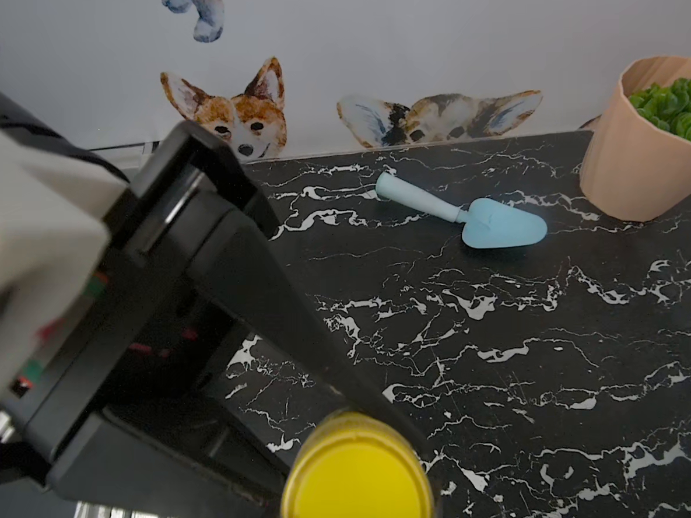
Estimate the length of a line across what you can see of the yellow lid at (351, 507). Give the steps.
Physical size ~ 3.2 cm
Opposite edges: (283, 499), (431, 517)
Size in pixels = sqrt((431 - 283)**2 + (517 - 499)**2) = 149 px
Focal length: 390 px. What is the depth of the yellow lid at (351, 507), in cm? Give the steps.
Distance from the camera = focal length * physical size / size in pixels = 390 * 3.2 / 149 = 8.4 cm
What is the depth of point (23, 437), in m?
0.09
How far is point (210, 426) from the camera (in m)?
0.13
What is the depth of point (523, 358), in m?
0.39
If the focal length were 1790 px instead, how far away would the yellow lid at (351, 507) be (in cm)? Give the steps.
Distance from the camera = focal length * physical size / size in pixels = 1790 * 3.2 / 149 = 38.4 cm
